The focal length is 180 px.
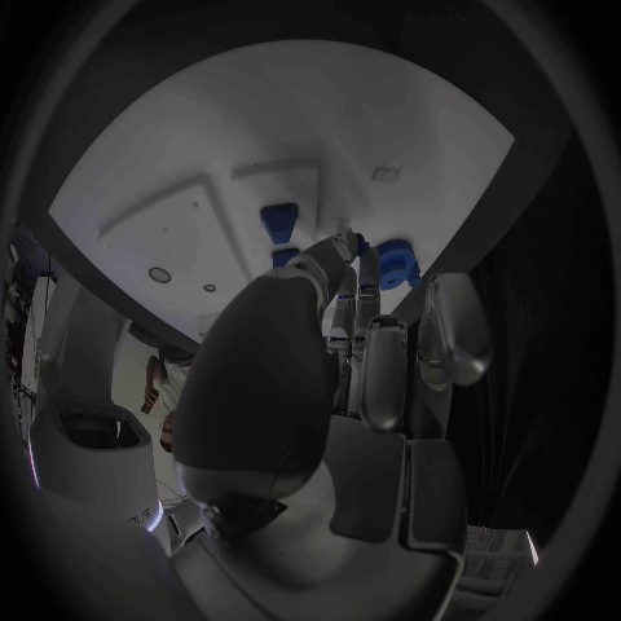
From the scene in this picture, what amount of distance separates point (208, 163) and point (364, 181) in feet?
0.301

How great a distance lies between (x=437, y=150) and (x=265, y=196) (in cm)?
10.9

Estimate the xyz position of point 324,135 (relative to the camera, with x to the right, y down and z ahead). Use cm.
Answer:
(0.6, -7.3, 7.4)

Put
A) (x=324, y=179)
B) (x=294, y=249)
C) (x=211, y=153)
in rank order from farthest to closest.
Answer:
(x=294, y=249), (x=324, y=179), (x=211, y=153)

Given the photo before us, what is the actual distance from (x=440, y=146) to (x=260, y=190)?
0.367 feet

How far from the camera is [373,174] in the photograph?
9.3cm

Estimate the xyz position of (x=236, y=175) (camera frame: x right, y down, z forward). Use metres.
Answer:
(-0.041, -0.059, 0.080)

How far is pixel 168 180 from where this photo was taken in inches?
2.81

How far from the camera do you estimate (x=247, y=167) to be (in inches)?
3.18

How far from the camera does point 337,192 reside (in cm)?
10.3

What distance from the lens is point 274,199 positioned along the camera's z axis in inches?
3.73

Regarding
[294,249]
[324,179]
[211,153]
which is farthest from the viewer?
[294,249]

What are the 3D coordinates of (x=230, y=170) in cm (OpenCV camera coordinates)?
(-4.5, -6.2, 8.0)

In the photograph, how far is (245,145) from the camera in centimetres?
7.2

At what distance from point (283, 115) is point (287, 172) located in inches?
0.96

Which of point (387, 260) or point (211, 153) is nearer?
point (211, 153)

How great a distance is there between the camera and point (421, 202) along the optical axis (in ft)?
0.355

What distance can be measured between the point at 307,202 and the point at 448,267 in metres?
0.188

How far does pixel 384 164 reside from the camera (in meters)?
0.088

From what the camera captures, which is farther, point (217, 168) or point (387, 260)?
point (387, 260)

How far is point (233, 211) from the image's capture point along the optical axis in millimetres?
101

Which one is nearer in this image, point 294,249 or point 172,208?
point 172,208

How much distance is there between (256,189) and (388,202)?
0.290 ft
